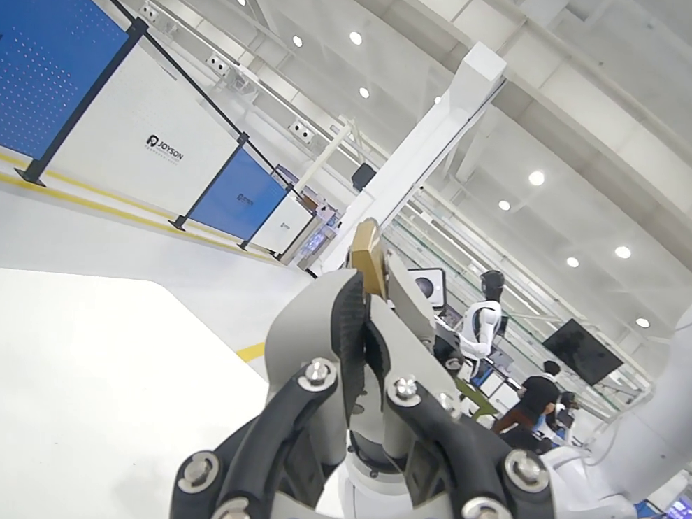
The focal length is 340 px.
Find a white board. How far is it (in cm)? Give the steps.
Location: (144, 140)
Edge pixels: (112, 192), (190, 90)
Size in the image = sqrt((190 - 112)^2 + (192 - 90)^2) = 128 px
True size ≈ 95.6 cm
Distance from the camera = focal length * true size / size in the image = 340 * 95.6 / 128 = 253.9 cm
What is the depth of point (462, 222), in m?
6.092
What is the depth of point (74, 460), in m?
0.285
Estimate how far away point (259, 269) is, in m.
4.190
